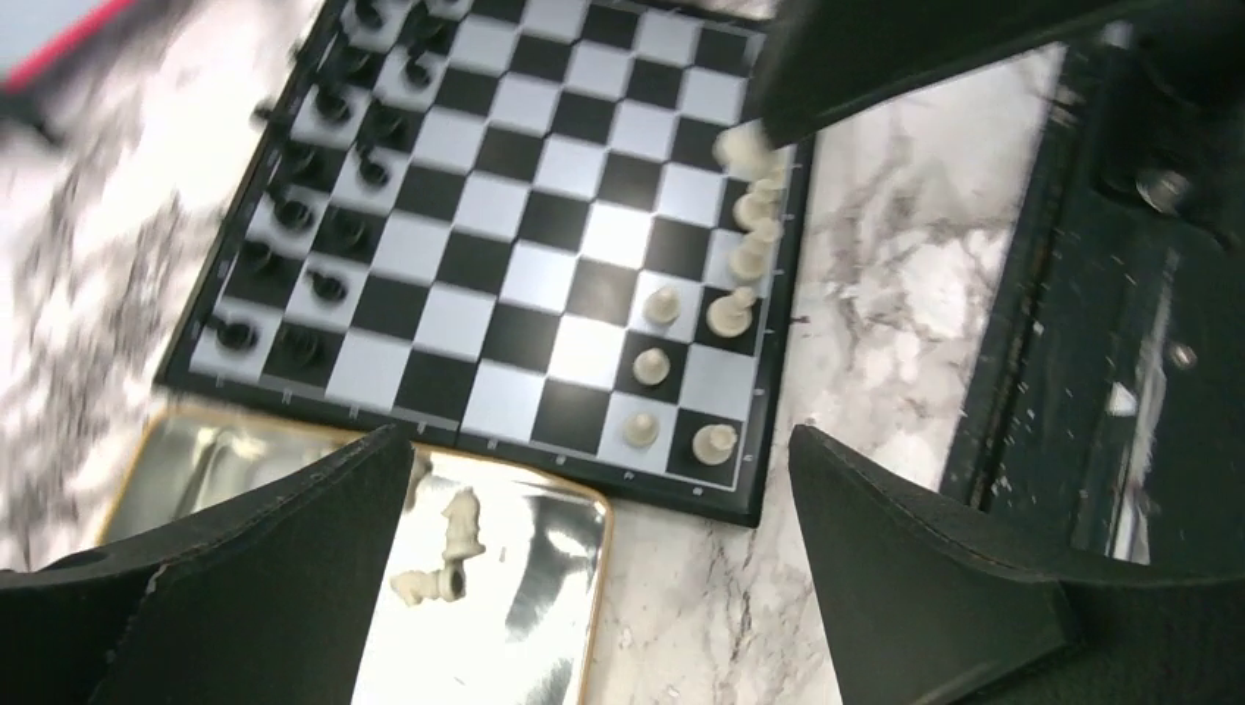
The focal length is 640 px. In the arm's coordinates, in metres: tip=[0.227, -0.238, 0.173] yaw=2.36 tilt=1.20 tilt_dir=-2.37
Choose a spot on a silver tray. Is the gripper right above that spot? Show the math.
Silver tray: at (495, 646)
Where the gripper would land: (597, 506)
Offset right in the image ≈ -0.045 m
Offset up in the image ≈ -0.059 m
Image right, in the arm's axes = (cos(yaw), sin(yaw)) = (cos(2.36), sin(2.36)) = (-0.710, 0.704)
Image up, in the arm's axes = (-sin(yaw), cos(yaw)) = (-0.704, -0.710)
Move = offset right * image right + offset up * image up = -0.045 * (-0.710, 0.704) + (-0.059) * (-0.704, -0.710) = (0.073, 0.010) m
Goal = tip + move = (0.227, -0.238) + (0.073, 0.010) = (0.300, -0.228) m
Distance to move = sqrt(0.073^2 + 0.010^2) = 0.074 m
Lined up (within 0.02 m)? 0.074 >= 0.02, so no
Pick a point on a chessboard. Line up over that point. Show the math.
Chessboard: at (486, 191)
Where the gripper would land: (597, 506)
Offset right in the image ≈ -0.058 m
Offset up in the image ≈ 0.154 m
Image right, in the arm's axes = (cos(yaw), sin(yaw)) = (cos(2.36), sin(2.36)) = (-0.710, 0.704)
Image up, in the arm's axes = (-sin(yaw), cos(yaw)) = (-0.704, -0.710)
Move = offset right * image right + offset up * image up = -0.058 * (-0.710, 0.704) + 0.154 * (-0.704, -0.710) = (-0.067, -0.150) m
Goal = tip + move = (0.227, -0.238) + (-0.067, -0.150) = (0.160, -0.388) m
Distance to move = sqrt((-0.067)^2 + (-0.150)^2) = 0.164 m
Lined up before moving (within 0.02 m)? 0.164 >= 0.02, so no
